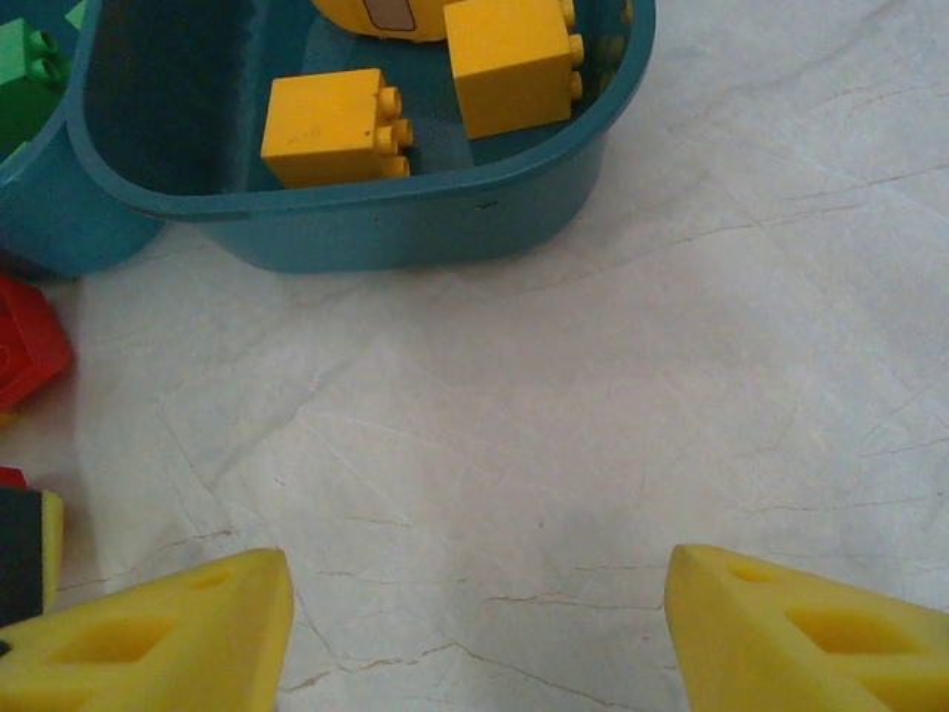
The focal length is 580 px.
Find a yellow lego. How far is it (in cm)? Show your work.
Location: (337, 129)
Edge pixels: (264, 135), (408, 120)
Size in pixels = sqrt((408 - 264)^2 + (135 - 120)^2) = 145 px
Actual size ≈ 5.0 cm
Distance = focal length * actual size / size in pixels = 580 * 5.0 / 145 = 20.0 cm
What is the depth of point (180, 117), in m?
0.20
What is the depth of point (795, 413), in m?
0.17
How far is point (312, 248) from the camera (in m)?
0.18
